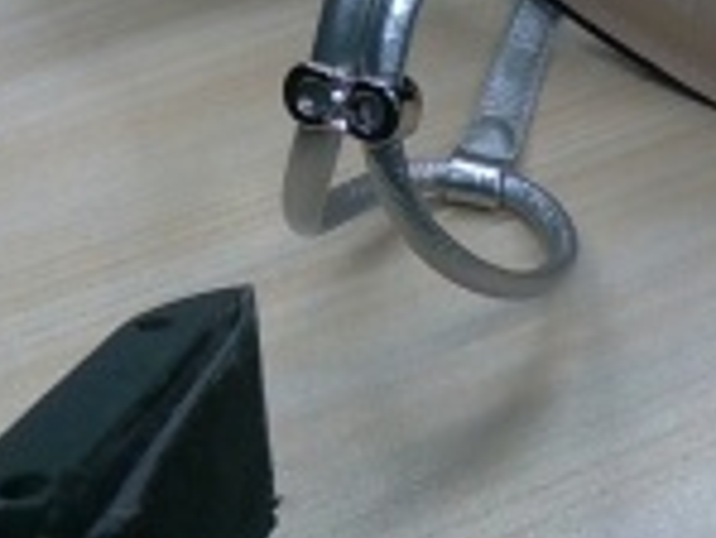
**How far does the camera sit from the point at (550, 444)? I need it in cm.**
Maybe 15.7 cm.

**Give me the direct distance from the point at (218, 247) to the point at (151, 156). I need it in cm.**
It comes to 2.8 cm.

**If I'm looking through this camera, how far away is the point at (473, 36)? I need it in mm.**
Its depth is about 217 mm.

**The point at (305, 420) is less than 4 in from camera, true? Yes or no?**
no

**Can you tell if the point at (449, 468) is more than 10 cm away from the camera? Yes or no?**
yes

